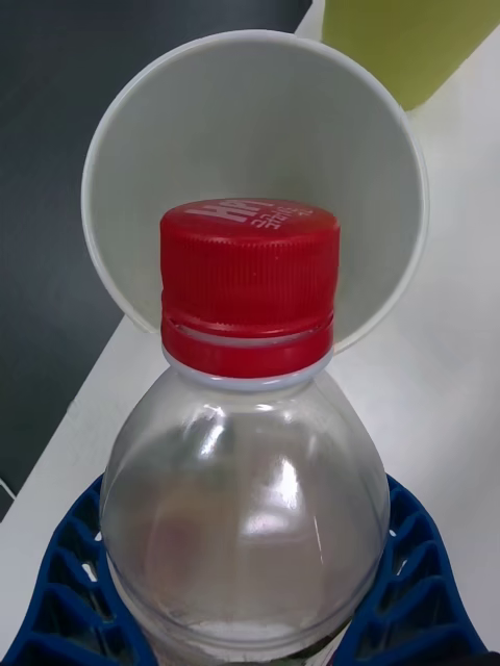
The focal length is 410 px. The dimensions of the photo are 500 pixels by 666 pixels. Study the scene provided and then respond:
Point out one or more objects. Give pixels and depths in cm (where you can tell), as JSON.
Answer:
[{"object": "bottle", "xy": [246, 501]}, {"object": "gray bin", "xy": [251, 134], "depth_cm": 34.3}]

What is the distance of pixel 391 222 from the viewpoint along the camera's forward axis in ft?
0.911

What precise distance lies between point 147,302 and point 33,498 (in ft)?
1.069

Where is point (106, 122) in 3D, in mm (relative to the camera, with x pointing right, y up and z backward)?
(-84, 126, -240)

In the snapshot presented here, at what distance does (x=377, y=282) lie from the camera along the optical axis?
270 millimetres

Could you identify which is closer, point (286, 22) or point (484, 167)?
point (484, 167)

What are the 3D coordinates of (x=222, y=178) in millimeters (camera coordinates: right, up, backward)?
(-25, 155, -404)

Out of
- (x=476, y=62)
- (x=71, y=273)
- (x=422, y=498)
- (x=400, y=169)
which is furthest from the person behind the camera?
(x=71, y=273)

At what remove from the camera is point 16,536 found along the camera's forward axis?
0.447 meters

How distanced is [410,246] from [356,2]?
26.0 cm

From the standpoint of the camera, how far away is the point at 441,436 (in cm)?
46.9

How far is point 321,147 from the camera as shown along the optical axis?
1.072 ft

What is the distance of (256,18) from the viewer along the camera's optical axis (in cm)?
121.3

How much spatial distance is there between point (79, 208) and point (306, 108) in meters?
1.072

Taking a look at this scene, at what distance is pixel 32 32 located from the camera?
1.227 meters

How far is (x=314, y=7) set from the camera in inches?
19.14

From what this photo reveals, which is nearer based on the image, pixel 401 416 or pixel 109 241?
pixel 109 241

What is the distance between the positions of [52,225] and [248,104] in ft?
3.530
